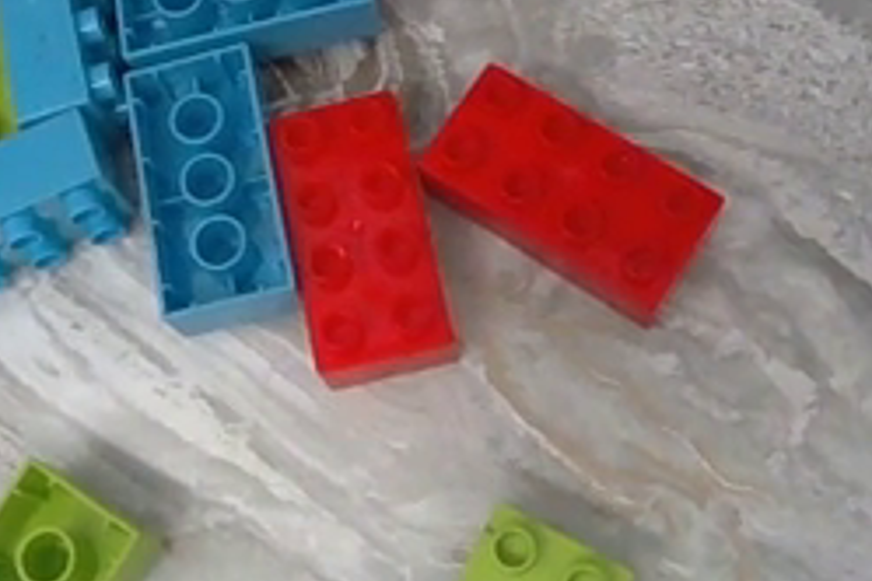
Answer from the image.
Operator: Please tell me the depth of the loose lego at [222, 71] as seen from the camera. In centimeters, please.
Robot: 33.9
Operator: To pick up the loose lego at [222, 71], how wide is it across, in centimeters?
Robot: 3.1
